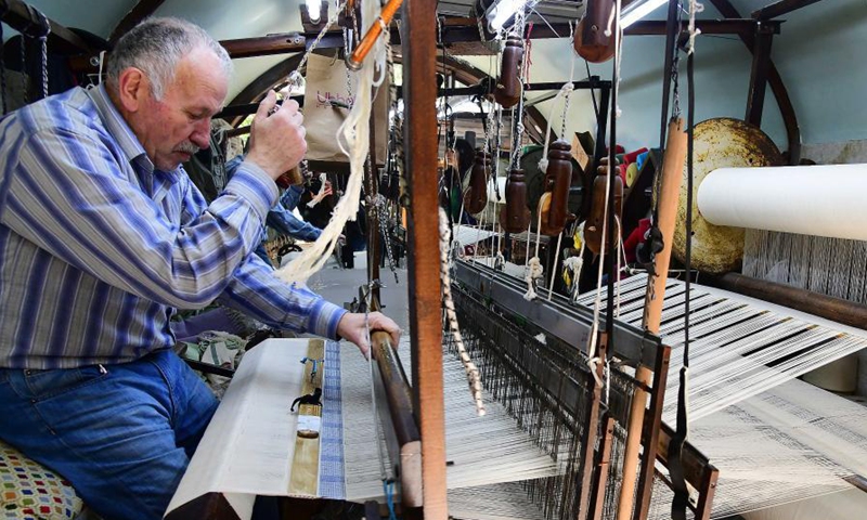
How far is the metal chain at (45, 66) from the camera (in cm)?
183.9
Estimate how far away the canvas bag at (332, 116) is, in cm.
142.9
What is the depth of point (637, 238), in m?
3.05
